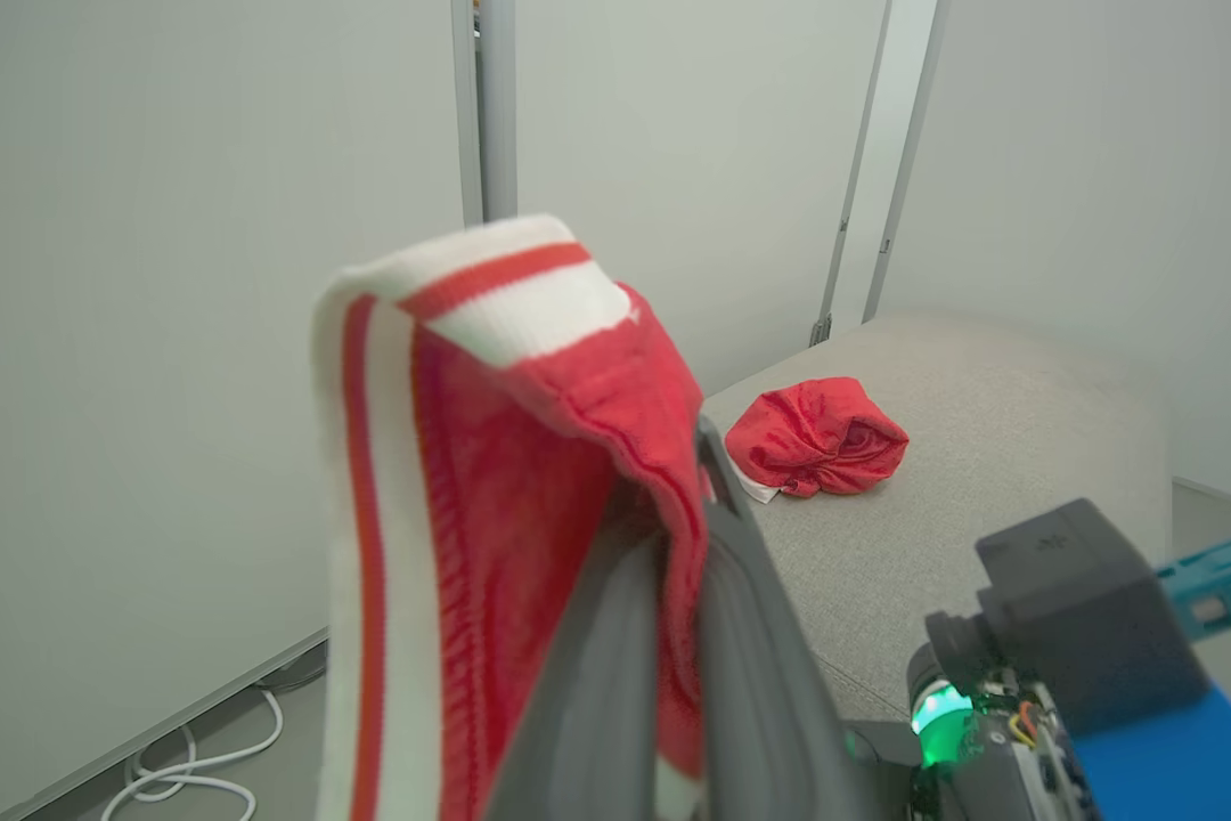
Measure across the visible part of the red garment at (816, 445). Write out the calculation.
Real span ≈ 10.5 cm
Endpoints: (812, 380), (820, 488)
Span in the image = √((820 − 812)² + (488 − 380)²) = 108 px
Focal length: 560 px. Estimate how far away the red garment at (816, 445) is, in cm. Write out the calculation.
Depth = focal length × real span / span in the image = 560 × 10.5 / 108 = 54.4 cm
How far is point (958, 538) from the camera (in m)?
0.494
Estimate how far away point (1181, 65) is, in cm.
101.9
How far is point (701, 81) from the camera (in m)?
0.875
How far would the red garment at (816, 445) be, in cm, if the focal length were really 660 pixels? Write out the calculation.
Depth = focal length × real span / span in the image = 660 × 10.5 / 108 = 64.2 cm
